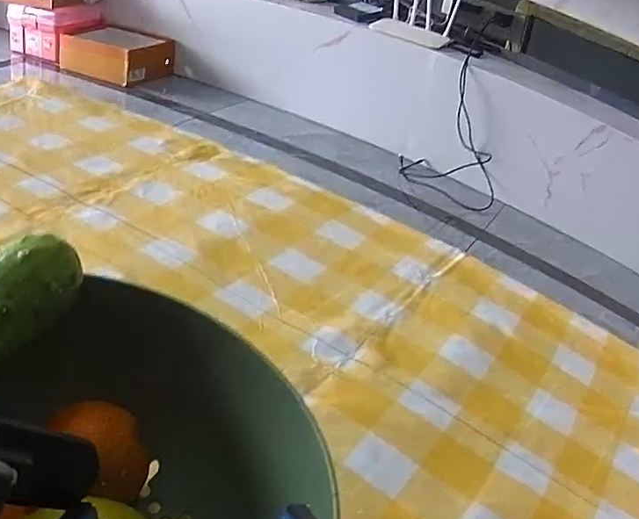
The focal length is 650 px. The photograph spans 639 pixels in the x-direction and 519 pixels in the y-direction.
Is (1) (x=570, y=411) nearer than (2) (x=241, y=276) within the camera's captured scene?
Yes

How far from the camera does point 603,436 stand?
355 millimetres

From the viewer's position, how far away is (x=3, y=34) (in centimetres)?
220.7

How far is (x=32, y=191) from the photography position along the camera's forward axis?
1.469ft

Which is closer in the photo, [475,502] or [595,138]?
[475,502]

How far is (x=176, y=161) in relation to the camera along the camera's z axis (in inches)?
20.67

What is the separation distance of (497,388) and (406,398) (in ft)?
0.203

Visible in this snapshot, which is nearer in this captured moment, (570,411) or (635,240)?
(570,411)

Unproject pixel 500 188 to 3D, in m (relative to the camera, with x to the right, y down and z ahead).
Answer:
(0.459, -0.187, 1.620)

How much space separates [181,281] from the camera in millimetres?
387

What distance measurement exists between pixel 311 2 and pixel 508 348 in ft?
5.298

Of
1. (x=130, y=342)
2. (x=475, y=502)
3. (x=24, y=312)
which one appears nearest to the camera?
(x=24, y=312)

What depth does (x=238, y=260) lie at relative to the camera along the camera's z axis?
1.379 feet

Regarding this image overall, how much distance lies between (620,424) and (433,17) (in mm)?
1555

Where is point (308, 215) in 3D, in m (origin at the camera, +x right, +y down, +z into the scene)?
(-0.007, -0.032, 0.489)

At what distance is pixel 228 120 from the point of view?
67.09 inches

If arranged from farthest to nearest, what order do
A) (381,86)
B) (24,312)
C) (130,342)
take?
(381,86) > (130,342) > (24,312)

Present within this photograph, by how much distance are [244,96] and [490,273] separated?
1.512 metres

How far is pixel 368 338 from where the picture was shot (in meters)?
0.379

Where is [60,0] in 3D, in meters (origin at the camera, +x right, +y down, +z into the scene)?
(-0.772, -0.851, 1.865)

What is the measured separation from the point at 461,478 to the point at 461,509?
19 millimetres

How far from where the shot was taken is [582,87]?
5.367 feet

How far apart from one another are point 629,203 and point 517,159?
0.298 metres
